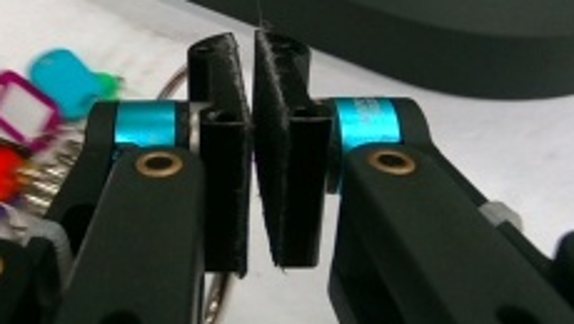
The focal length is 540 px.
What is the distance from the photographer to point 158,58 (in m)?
0.221

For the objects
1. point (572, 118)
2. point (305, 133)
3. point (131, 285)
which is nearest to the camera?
point (131, 285)

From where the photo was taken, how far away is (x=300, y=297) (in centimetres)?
16.1

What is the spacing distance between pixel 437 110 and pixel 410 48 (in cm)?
2.4

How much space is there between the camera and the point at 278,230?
0.092 m

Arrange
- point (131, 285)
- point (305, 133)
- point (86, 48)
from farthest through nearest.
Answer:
point (86, 48), point (305, 133), point (131, 285)

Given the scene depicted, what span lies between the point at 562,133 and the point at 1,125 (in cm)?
20.1

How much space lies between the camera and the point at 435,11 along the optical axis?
0.745 ft

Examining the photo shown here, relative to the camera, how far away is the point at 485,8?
226mm

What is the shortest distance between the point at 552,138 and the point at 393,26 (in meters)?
0.062

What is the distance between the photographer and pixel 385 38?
19.3cm

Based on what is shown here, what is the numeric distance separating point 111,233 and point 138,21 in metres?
0.197

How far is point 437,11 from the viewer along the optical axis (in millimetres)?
227

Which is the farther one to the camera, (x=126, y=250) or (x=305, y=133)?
(x=305, y=133)

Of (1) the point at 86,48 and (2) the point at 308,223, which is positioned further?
(1) the point at 86,48

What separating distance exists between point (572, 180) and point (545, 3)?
0.272ft

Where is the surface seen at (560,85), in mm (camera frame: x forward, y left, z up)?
(193, -89, 26)

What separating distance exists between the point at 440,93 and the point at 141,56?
4.69 inches

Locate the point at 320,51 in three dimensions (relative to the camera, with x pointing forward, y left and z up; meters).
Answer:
(0.217, -0.013, 0.044)

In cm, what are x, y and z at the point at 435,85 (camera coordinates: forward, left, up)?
(20.0, -5.1, 2.7)

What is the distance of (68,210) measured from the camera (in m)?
0.074

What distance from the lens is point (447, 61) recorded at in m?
0.189
